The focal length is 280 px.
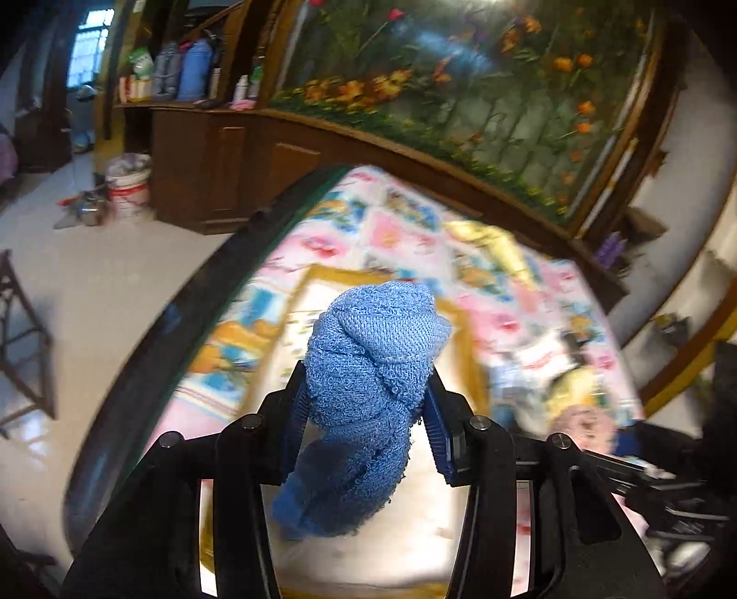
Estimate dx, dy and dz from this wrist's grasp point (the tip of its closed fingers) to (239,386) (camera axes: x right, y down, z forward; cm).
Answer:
(-10.2, 3.4, 7.8)

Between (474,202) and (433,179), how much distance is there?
239 mm

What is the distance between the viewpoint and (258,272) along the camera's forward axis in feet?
1.02

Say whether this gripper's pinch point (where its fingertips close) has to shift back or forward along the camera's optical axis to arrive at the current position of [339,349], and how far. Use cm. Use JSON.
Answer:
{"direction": "back", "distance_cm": 2.7}

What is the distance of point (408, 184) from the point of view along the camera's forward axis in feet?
4.17

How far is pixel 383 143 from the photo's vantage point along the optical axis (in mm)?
1162

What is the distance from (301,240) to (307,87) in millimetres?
1194

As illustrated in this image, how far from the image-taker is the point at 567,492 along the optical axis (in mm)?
44

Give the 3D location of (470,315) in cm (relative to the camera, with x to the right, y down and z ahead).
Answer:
(15.2, 2.0, 39.1)

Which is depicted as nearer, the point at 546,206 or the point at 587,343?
the point at 587,343

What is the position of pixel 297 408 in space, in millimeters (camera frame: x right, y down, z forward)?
(-22, 36, 88)

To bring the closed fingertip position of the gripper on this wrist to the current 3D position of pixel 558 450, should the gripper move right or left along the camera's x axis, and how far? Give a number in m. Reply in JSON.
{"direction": "right", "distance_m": 0.055}

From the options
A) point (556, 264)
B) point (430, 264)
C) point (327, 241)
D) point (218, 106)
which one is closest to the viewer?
point (327, 241)

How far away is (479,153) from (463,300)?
45.26 inches

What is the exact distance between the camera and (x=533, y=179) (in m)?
1.23

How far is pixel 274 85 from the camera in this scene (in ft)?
3.40

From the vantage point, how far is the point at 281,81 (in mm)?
1042

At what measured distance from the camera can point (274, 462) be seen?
6.3 cm

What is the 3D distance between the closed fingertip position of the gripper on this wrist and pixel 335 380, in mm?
33

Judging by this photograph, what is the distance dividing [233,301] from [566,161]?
5.467ft

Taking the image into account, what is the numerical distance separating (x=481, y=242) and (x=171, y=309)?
561 mm

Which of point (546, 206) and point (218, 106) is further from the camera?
point (546, 206)

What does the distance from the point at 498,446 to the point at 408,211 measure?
1.831 feet

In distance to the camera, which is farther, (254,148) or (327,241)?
(254,148)

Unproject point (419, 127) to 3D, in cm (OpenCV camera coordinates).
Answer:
(26.2, -83.4, 116.5)

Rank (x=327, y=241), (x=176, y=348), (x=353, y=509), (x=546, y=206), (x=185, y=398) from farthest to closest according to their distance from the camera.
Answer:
1. (x=546, y=206)
2. (x=327, y=241)
3. (x=176, y=348)
4. (x=185, y=398)
5. (x=353, y=509)

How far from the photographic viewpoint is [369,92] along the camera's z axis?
1048 mm
